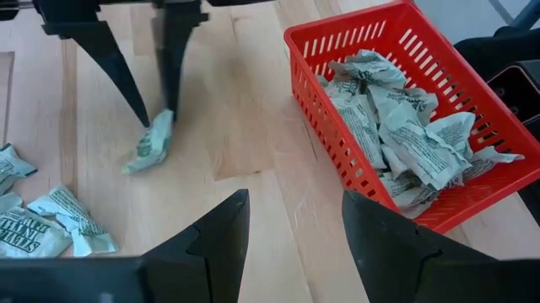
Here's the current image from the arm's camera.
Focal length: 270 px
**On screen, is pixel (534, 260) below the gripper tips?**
Yes.

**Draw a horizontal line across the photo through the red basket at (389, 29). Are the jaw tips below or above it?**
Below.

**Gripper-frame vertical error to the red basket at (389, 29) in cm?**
7.5 cm up.

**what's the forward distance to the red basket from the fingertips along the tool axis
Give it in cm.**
Approximately 14.3 cm.

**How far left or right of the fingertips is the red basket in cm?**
8.3 cm right.

